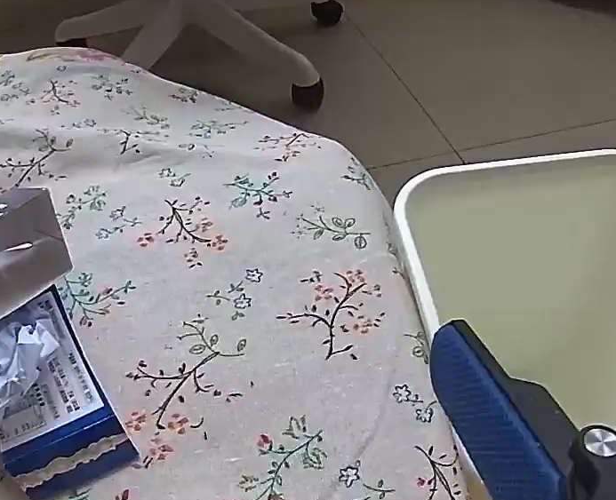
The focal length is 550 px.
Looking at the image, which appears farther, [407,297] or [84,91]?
[84,91]

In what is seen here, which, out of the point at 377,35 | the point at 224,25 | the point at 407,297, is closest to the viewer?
the point at 407,297

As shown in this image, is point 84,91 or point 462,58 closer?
point 84,91

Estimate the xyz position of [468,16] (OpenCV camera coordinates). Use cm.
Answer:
(37.4, -49.9, 110.3)

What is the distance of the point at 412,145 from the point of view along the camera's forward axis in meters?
0.802

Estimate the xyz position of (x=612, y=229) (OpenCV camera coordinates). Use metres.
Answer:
(0.244, -0.008, 0.390)

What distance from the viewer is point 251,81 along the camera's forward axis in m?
0.909

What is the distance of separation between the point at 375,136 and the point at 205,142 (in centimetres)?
47.1

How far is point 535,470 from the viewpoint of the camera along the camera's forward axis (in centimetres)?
7.6

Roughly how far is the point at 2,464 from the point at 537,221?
1.231 feet

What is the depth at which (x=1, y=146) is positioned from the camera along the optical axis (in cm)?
37.4

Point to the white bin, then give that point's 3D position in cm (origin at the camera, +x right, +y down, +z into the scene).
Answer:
(594,299), at (25.4, 5.0, 43.6)

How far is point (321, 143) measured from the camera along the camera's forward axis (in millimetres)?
385

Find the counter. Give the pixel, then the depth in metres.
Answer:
(211, 219), 0.327 metres

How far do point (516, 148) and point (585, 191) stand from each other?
450 millimetres

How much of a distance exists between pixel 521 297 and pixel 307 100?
523 millimetres

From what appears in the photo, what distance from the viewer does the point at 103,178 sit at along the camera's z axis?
0.359 m

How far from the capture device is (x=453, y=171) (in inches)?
13.82

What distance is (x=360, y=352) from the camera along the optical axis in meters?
0.267
